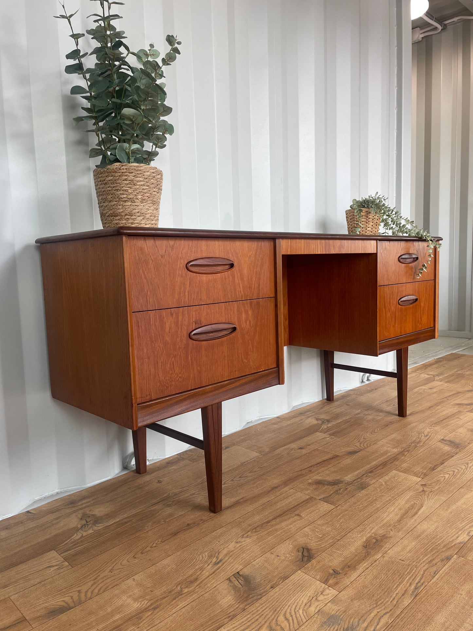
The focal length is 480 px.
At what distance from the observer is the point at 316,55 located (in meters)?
2.07

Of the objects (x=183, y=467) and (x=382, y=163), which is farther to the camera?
(x=382, y=163)

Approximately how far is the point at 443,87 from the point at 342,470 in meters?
3.51

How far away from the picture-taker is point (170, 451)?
164cm

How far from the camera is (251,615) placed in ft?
2.90

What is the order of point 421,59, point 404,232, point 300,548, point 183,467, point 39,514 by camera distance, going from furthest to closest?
1. point 421,59
2. point 404,232
3. point 183,467
4. point 39,514
5. point 300,548

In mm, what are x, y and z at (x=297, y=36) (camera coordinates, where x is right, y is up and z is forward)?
(251, 1151, 1983)

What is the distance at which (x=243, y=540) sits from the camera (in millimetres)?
1125

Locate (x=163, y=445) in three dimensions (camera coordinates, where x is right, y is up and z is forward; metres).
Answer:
(-0.25, -0.44, 1.62)

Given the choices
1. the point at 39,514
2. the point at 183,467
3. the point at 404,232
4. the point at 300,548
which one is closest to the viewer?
the point at 300,548

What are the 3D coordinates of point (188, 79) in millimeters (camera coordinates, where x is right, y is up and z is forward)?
(-161, 793, 1616)

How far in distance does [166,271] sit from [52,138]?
0.58 metres

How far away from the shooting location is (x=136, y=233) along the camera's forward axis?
0.98 m

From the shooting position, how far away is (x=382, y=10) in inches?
94.4

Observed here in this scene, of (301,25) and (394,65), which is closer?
(301,25)

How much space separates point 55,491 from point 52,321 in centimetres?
50

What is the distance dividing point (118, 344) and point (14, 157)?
1.98ft

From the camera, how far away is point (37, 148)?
4.20 feet

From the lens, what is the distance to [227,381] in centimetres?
121

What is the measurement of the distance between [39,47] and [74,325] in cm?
74

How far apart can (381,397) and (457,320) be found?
6.60 feet

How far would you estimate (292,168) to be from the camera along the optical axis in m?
2.00

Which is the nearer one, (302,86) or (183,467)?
(183,467)
